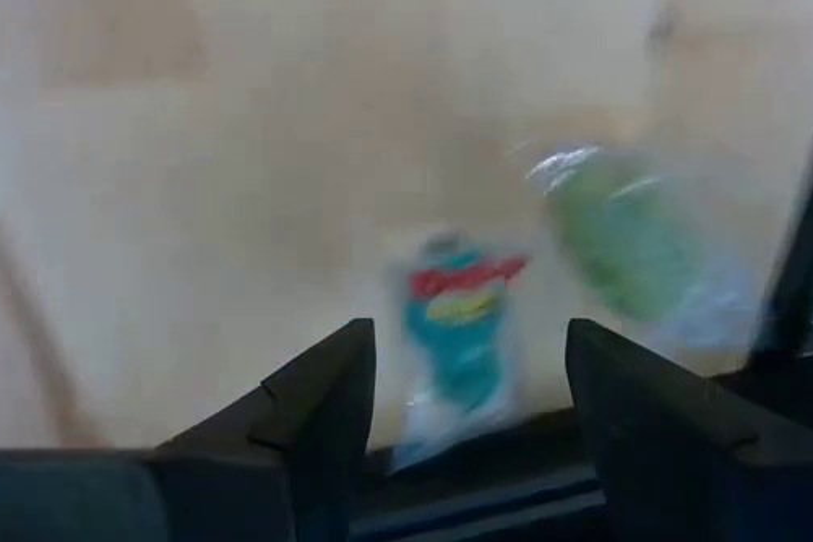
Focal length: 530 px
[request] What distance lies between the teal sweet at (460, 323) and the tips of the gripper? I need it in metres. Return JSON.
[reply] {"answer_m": 0.031}
